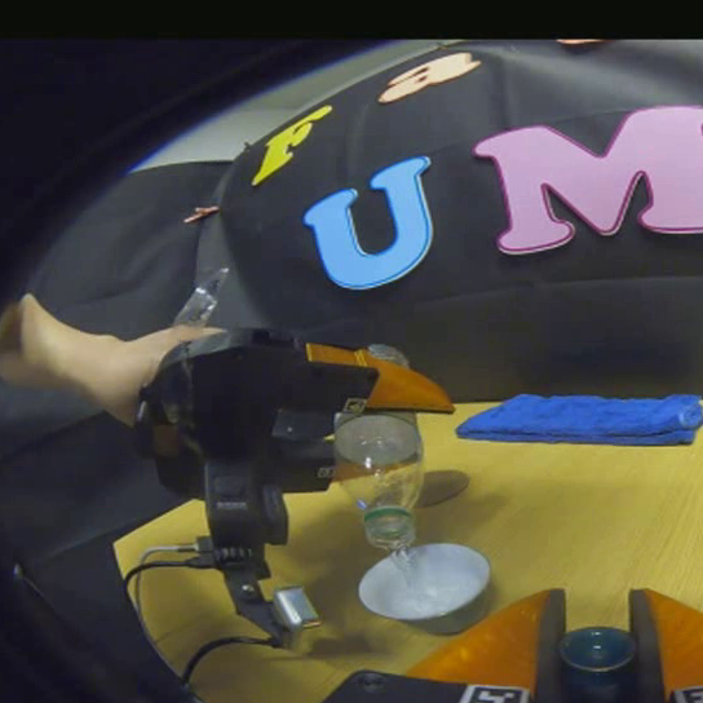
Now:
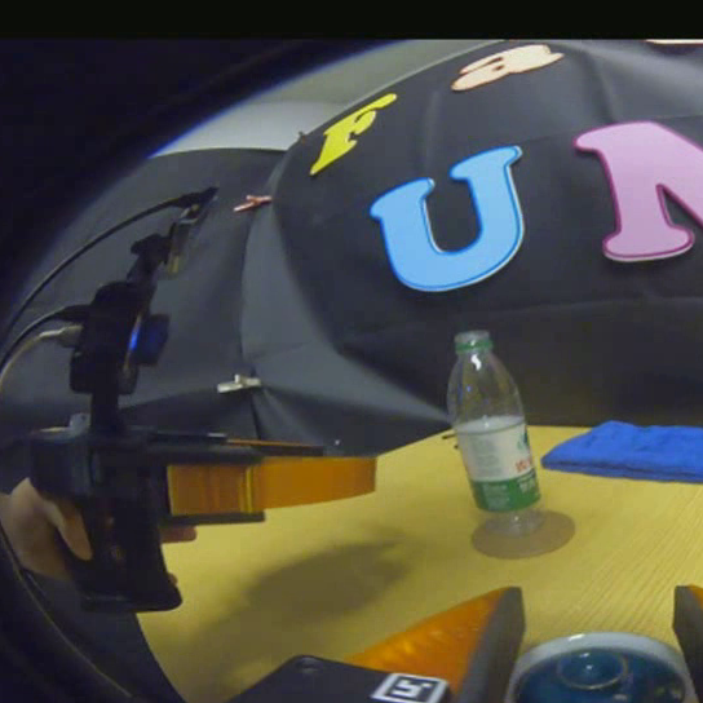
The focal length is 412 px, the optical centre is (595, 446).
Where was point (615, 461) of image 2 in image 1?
[513, 429]
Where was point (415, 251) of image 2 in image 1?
[343, 254]
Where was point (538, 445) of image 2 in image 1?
[455, 418]
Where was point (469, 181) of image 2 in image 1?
[386, 190]
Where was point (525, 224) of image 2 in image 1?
[434, 226]
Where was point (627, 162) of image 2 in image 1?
[517, 165]
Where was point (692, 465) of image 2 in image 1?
[576, 429]
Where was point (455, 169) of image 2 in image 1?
[374, 180]
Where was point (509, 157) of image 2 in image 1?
[419, 166]
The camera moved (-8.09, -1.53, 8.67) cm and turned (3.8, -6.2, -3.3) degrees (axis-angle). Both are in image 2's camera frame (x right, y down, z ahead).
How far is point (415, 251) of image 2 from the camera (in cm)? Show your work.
Same point in image 1: (343, 254)
Lens distortion: too large to triangulate
Depth ~ 62.1 cm
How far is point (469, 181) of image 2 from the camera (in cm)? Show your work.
Same point in image 1: (386, 190)
Lens distortion: too large to triangulate
Depth ~ 52.7 cm
